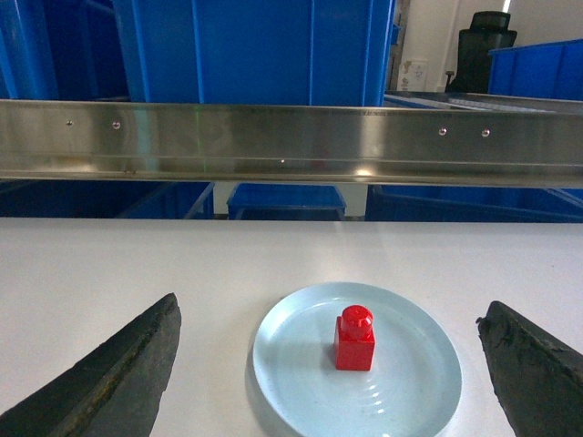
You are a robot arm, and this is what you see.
the red block seen at (354, 339) camera depth (millimetres):
311
the pale blue plate seen at (291, 364) distance from viewpoint (millimetres):
328
the red block seen at (354, 339) real width (millimetres):
34
length (the red block seen at (354, 339)) (millimetres):
59
